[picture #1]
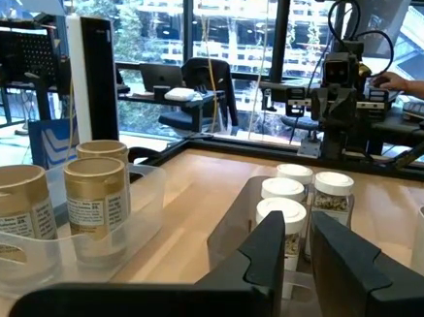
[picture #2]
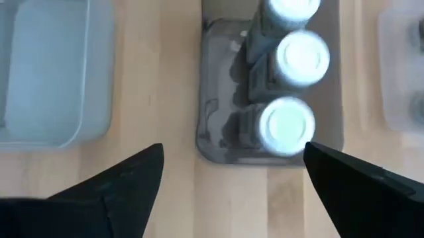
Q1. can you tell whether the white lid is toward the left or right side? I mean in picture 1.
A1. right

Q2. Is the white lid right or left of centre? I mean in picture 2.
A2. right

